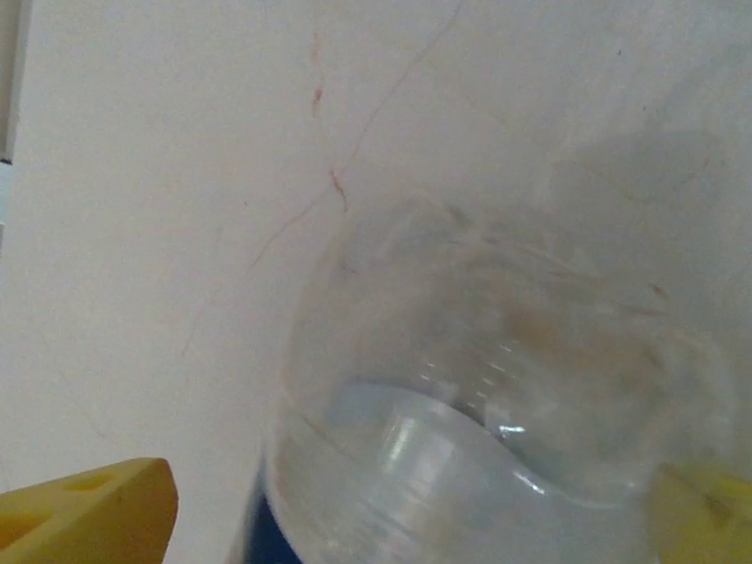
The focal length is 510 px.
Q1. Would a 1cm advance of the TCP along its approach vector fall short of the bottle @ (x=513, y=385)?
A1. Yep.

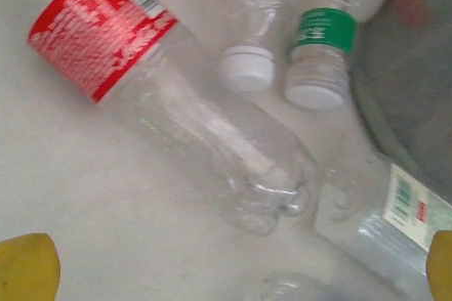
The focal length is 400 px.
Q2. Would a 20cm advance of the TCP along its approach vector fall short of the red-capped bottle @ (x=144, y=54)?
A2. Nope.

